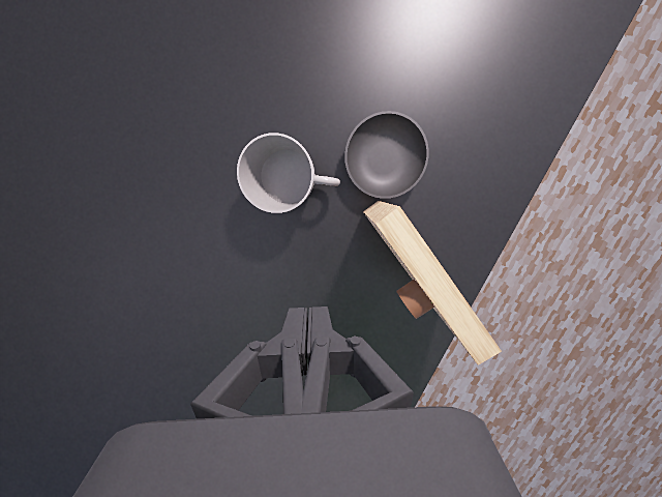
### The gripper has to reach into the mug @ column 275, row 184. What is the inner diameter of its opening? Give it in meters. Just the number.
0.091

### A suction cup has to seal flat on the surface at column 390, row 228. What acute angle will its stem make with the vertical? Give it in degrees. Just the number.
0

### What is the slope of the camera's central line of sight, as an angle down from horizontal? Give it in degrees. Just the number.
78

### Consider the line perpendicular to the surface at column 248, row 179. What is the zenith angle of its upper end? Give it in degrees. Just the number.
85

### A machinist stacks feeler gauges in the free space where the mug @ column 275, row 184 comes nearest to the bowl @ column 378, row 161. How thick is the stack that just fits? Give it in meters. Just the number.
0.016

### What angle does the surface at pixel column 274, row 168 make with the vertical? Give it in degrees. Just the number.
90

